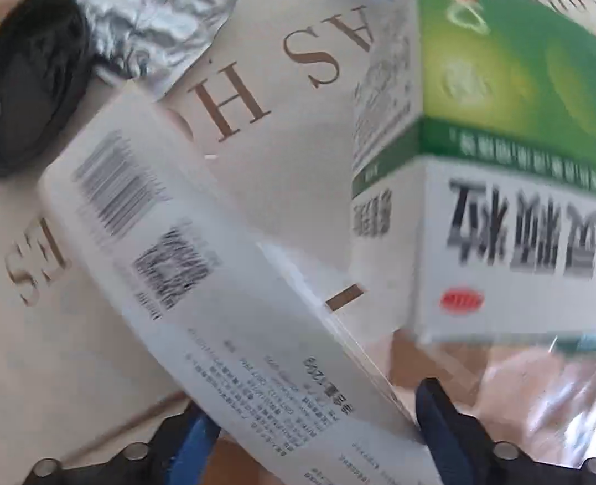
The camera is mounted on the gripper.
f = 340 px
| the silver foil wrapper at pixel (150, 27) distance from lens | 0.129 meters |
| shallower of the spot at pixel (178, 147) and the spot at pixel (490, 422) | The spot at pixel (178, 147) |
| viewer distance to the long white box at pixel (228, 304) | 0.086 meters |
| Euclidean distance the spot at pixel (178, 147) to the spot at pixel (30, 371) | 0.151 meters |
